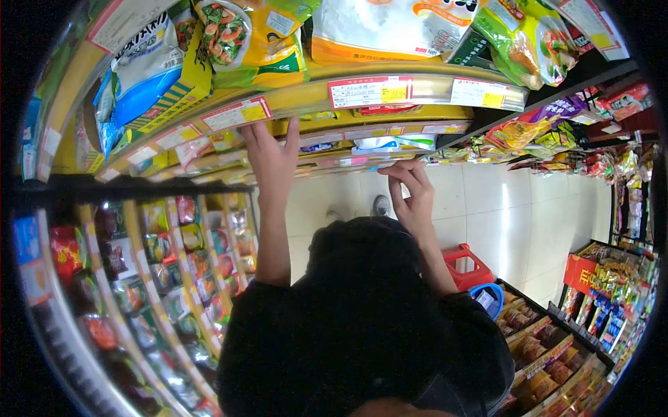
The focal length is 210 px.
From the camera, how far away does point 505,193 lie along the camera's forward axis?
1372mm

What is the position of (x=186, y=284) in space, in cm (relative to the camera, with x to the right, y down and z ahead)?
(-65.0, 33.9, 68.1)

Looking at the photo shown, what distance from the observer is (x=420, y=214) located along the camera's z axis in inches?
13.53

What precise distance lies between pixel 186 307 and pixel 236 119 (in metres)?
0.861

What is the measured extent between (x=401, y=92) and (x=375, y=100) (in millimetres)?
32

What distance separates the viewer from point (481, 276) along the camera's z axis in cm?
109.6

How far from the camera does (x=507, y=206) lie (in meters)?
1.391

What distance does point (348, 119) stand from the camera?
1.280ft

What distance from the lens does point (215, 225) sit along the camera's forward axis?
3.344 ft

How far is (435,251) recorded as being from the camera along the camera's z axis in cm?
38.0

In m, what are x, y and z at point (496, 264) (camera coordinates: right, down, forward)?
(1.439, 0.556, 1.529)

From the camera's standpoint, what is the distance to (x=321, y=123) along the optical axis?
0.376 metres

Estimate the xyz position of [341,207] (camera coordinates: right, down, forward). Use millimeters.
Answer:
(2, 19, 1459)

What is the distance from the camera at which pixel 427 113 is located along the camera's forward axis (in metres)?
0.379

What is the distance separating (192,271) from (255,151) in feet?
2.623

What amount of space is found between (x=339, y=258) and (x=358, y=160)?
1.437 feet

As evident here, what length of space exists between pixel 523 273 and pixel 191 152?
100.31 inches
